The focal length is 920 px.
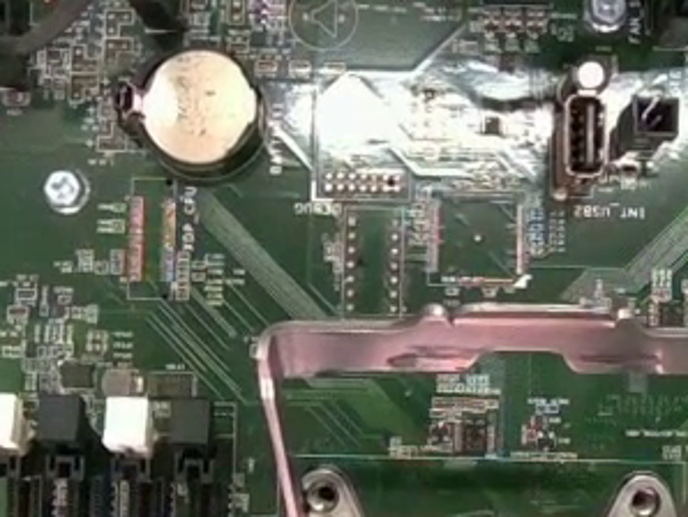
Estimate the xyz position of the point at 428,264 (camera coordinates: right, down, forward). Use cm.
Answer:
(1.5, 0.1, 16.3)

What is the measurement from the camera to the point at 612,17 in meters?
0.167

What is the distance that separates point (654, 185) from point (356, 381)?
6.4 centimetres

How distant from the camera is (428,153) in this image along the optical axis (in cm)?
16.6

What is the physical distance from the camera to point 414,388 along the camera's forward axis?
159 millimetres

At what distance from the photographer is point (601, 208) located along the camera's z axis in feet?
0.532

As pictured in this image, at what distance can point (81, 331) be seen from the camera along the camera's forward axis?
6.48 inches

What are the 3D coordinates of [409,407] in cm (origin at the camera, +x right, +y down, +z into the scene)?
(1.2, 2.6, 15.9)

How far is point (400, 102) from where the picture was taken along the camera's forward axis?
0.549 feet

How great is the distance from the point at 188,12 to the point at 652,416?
0.110 meters

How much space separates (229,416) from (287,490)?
0.016 metres

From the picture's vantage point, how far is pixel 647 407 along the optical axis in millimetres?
156

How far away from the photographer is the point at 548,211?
0.163 meters

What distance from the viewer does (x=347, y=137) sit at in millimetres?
167

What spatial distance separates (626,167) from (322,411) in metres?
0.070

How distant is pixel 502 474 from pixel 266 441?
0.042 metres

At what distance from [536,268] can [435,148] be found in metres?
0.028

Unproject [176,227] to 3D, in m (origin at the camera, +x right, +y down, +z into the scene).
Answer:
(-0.029, -0.005, 0.166)
